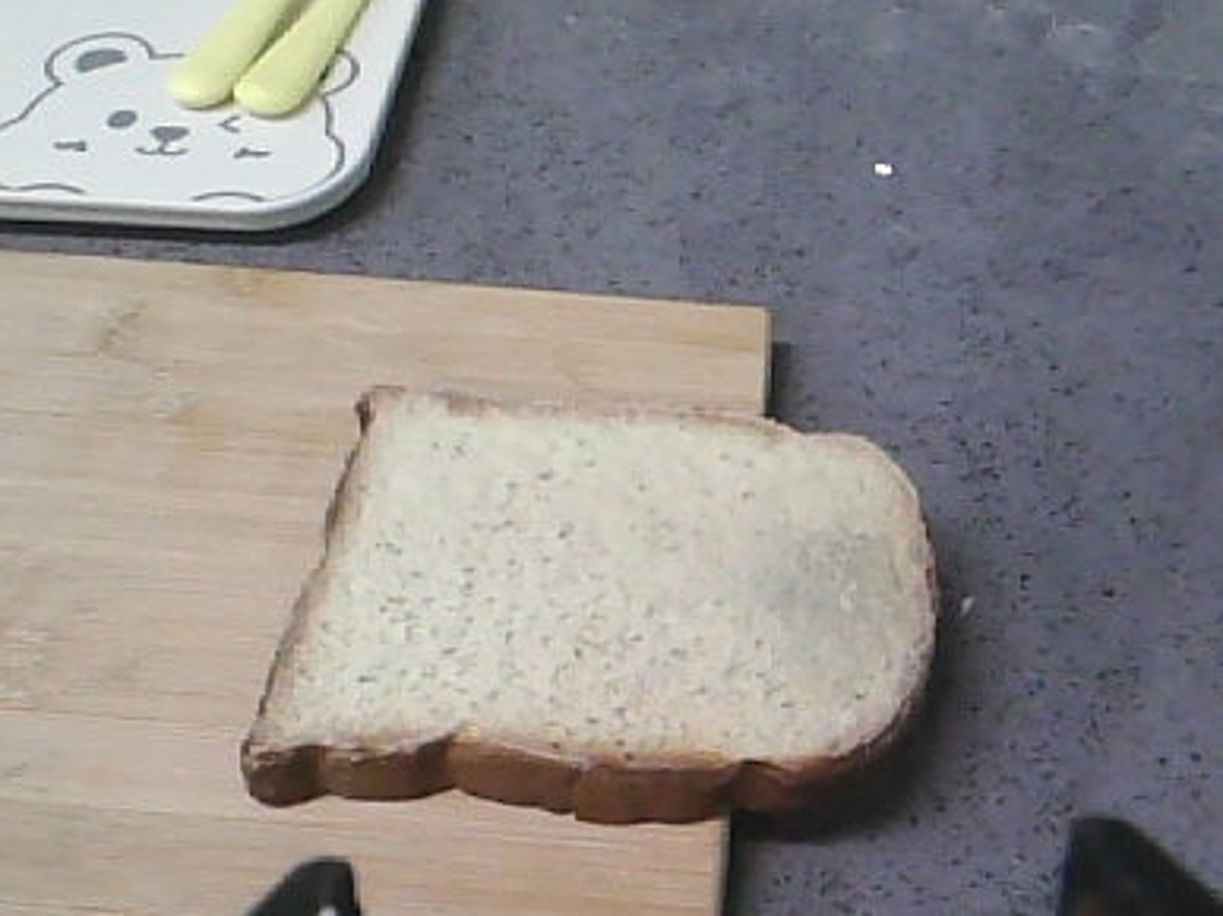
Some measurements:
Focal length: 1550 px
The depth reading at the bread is 33.2 centimetres.
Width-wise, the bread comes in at 13.5 centimetres.
